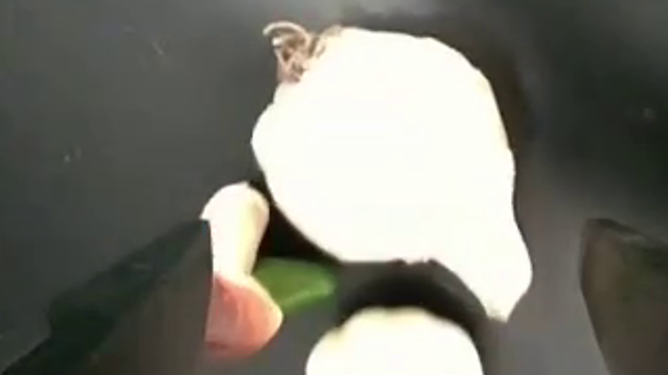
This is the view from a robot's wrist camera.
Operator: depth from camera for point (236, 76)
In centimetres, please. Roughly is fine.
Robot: It's about 15 cm away.
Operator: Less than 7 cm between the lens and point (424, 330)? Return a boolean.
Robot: False
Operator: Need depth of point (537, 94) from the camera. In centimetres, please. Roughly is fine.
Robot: Estimated at 13 cm.
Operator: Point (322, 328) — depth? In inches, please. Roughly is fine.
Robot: 6 in or so.
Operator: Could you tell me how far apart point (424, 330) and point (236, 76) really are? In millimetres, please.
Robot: The distance is about 66 mm.
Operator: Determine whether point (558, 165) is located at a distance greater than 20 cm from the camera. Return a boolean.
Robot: False
